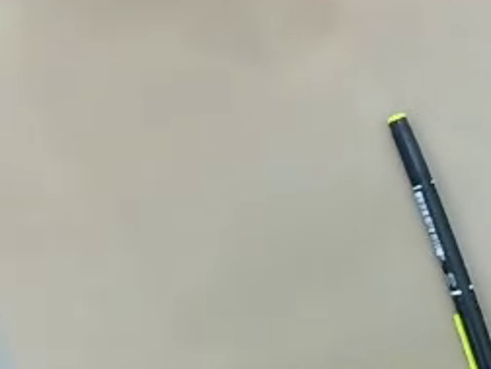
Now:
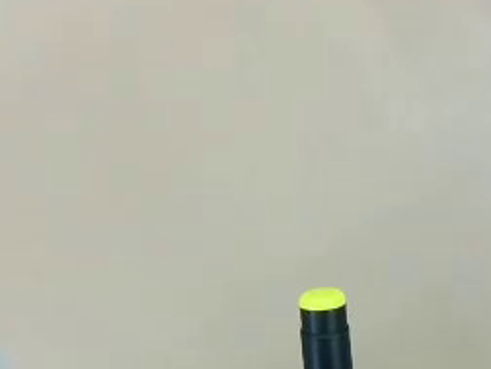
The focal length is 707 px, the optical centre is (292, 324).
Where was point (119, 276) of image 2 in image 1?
[199, 328]
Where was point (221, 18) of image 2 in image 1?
[328, 9]
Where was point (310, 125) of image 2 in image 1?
[444, 146]
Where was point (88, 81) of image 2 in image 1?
[157, 84]
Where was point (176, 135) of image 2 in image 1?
[273, 154]
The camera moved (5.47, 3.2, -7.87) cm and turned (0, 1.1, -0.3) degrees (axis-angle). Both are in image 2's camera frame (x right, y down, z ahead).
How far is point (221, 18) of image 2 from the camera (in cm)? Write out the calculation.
Match in image 1: (328, 9)
Lens distortion: too large to triangulate
Depth ≈ 39.3 cm
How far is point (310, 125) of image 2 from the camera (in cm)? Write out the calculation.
Match in image 1: (444, 146)
Lens distortion: too large to triangulate
Depth ≈ 39.7 cm
